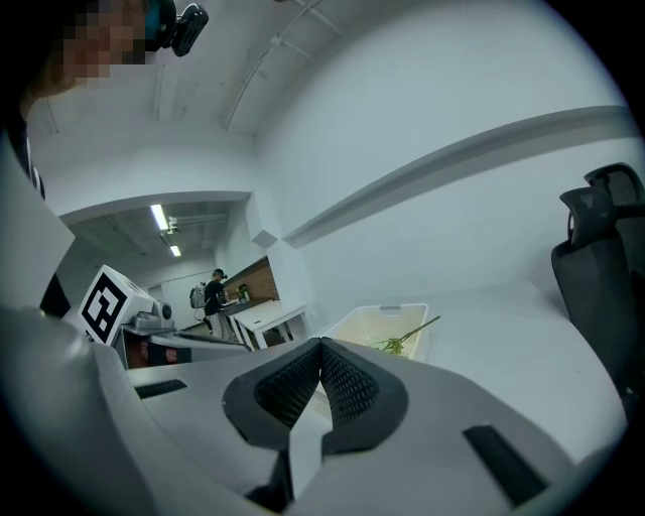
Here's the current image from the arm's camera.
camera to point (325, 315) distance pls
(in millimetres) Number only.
1564
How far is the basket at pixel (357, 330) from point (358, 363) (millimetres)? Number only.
484
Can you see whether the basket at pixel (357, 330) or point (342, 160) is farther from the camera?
point (342, 160)
